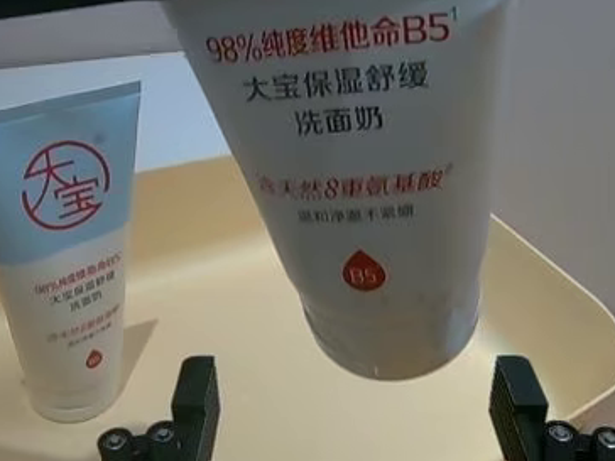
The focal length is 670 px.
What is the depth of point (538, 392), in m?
0.149
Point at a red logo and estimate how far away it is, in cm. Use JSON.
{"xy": [66, 178], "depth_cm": 26.8}
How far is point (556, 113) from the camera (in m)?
0.364
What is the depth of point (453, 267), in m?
0.145
